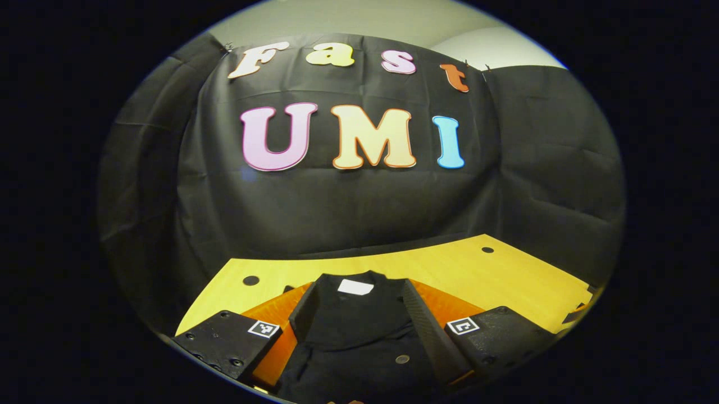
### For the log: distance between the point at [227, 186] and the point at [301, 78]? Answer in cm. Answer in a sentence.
Measured point to point, the point at [227, 186] and the point at [301, 78] are 58.0 cm apart.

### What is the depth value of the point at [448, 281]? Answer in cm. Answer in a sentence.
Along the camera's viewing axis, the point at [448, 281] is 36.9 cm out.

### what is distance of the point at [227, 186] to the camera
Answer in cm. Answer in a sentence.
The estimated depth of the point at [227, 186] from the camera is 53.4 cm.

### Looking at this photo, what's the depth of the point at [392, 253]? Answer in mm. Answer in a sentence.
The camera sees the point at [392, 253] at a depth of 542 mm.

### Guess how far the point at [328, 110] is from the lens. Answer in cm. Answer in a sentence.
Seen from the camera, the point at [328, 110] lies at a depth of 58.4 cm.

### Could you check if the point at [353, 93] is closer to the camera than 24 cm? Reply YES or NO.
NO

